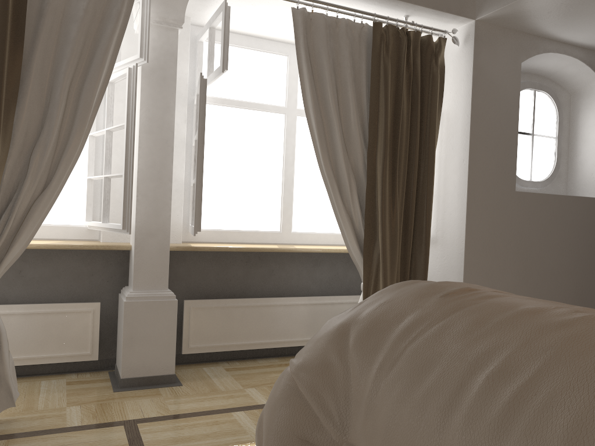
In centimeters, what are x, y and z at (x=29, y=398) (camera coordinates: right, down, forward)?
(-140, 92, 269)

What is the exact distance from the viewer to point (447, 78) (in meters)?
3.47

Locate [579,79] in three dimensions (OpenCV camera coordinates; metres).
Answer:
(2.09, -1.07, 3.82)

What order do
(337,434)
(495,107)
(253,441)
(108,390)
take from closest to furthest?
(337,434), (253,441), (108,390), (495,107)

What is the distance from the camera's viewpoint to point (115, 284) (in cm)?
326

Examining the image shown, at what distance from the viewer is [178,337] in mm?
3431

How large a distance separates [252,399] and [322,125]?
160 centimetres

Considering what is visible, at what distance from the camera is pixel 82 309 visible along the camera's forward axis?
121 inches

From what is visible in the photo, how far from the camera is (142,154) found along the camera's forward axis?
9.70ft

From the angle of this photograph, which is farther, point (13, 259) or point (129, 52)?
point (129, 52)

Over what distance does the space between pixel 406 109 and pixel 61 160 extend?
2002 millimetres

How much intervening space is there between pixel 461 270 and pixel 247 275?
1.44 meters

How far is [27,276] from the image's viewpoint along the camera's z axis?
120 inches

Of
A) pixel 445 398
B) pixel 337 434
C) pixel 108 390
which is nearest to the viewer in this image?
pixel 445 398

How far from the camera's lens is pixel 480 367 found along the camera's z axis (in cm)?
63

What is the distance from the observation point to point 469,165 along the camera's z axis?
10.7 feet

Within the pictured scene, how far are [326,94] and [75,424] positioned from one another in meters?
2.17

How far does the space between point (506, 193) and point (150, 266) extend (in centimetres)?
231

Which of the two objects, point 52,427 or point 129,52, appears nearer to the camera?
point 52,427

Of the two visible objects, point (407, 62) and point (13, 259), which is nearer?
point (13, 259)

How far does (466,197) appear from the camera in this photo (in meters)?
3.27

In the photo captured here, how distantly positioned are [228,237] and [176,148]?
722mm

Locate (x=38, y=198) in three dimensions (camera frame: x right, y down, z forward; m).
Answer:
(-1.22, -0.12, 2.42)
